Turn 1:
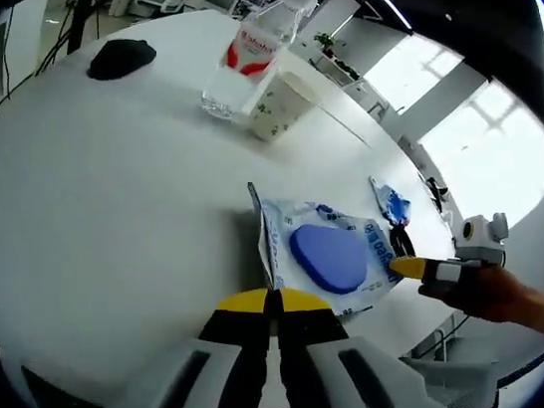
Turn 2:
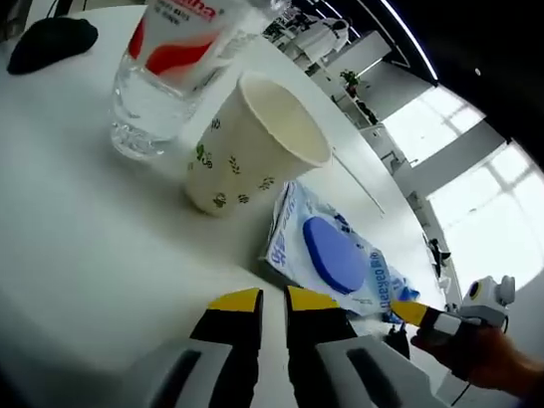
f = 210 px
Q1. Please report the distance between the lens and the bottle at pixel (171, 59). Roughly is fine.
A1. 6 centimetres

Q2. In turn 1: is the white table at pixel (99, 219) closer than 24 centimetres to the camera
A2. yes

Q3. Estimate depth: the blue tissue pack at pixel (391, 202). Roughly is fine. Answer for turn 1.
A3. 41 centimetres

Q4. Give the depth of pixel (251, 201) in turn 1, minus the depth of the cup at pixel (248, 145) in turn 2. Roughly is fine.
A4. 11 centimetres

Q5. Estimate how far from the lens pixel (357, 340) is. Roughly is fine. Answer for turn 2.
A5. 5 centimetres

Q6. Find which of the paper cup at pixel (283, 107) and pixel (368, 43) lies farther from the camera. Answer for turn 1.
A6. pixel (368, 43)

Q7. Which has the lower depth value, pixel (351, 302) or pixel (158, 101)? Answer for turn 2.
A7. pixel (158, 101)

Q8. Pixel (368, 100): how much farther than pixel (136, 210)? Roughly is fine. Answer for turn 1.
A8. 311 centimetres

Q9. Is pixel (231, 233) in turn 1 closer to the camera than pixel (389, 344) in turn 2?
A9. yes

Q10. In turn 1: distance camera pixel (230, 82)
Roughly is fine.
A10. 19 centimetres

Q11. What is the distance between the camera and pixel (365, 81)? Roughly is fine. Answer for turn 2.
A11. 508 centimetres

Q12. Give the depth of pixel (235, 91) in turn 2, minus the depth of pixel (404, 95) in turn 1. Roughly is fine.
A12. -273 centimetres

